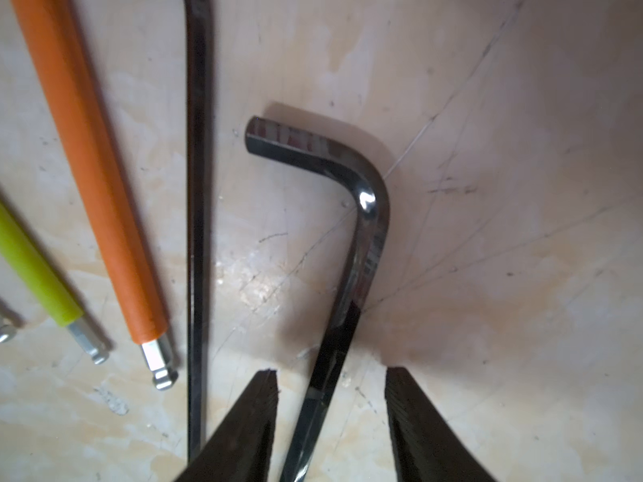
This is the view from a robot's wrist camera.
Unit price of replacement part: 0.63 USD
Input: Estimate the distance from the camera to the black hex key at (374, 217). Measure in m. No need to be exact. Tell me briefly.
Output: Estimated at 0.08m.
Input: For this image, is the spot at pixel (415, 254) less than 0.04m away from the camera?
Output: No.
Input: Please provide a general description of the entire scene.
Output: Several hex keys are laid out on a pale, scratched surface. Some are plain and dark, while others have brightly coloured sleeves and rounded metal tips. Two dark gripper fingers extend into view from the bottom edge.
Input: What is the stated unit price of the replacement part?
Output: The stated unit price of the replacement part is 0.63 USD.
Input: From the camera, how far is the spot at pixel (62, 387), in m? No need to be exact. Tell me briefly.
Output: 0.12m, roughly.
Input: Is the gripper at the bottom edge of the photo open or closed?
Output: The gripper is open.
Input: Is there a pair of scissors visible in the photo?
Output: No, there is no pair of scissors visible in the photo.
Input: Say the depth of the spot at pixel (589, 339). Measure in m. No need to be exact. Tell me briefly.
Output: It's about 0.10m away.
